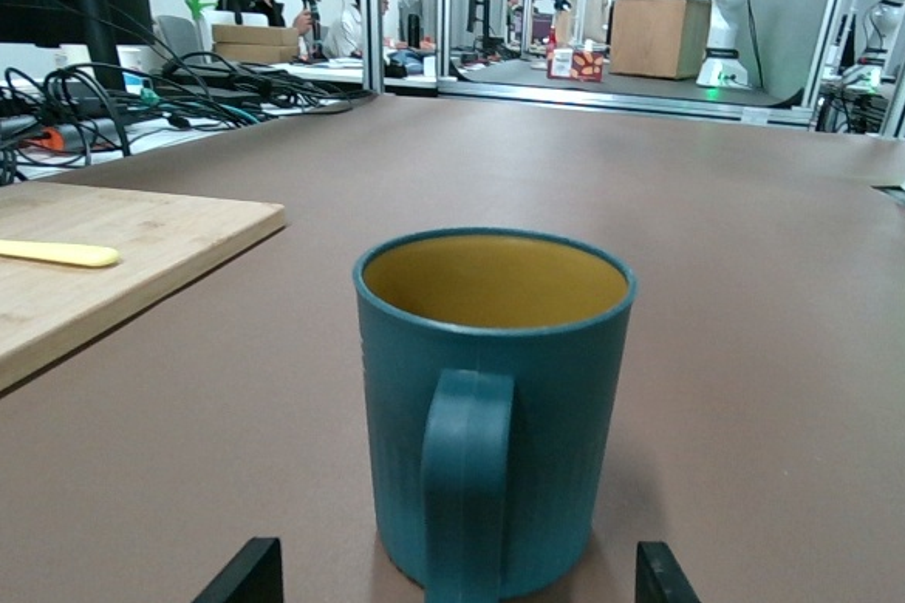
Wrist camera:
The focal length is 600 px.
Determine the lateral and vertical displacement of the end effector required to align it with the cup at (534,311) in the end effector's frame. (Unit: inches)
0.9 to the right; 2.5 up
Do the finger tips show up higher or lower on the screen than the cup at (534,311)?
lower
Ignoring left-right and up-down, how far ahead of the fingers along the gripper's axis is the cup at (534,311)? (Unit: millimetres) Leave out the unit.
52
